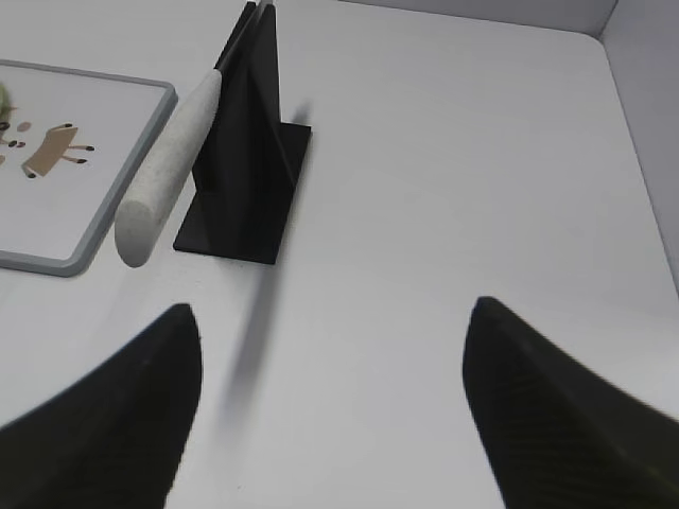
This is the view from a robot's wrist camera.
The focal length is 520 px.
Operator: Taking 7.4 inches as the threshold, is point 284,369 beyond it from the camera?
Robot: yes
Operator: Distance of point 270,470 from the lens? A rough figure will do.
Robot: 12 inches
Operator: I need to know: is point 660,285 nearer the camera than point 395,24 is?
Robot: yes
